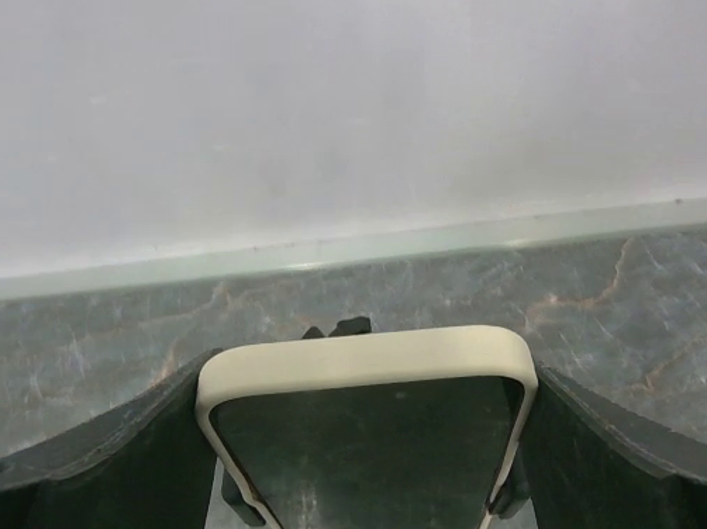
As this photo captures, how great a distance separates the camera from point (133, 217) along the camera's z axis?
419mm

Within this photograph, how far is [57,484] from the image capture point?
0.226ft

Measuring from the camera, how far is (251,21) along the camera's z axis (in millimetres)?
283

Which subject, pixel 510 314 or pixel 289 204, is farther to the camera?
pixel 289 204

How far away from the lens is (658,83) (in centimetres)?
32.1

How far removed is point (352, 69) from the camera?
309 mm

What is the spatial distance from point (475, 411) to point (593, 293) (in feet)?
0.96

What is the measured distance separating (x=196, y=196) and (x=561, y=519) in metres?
0.35

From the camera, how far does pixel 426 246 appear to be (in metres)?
0.42

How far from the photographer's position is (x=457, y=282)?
39.7 centimetres

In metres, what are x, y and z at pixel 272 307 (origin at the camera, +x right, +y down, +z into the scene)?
(-0.060, 0.032, 0.411)

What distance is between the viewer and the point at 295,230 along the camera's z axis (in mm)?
437

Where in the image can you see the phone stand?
[237,502]

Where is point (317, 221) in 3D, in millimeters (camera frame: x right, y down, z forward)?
(-27, -33, 430)

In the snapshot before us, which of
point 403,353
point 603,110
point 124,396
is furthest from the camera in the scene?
point 124,396

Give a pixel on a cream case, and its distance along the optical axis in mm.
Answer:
(368, 448), 130 mm

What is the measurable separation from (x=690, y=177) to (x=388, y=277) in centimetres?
23.6

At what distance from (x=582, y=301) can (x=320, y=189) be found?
0.656 feet

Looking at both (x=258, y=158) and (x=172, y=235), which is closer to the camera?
(x=258, y=158)
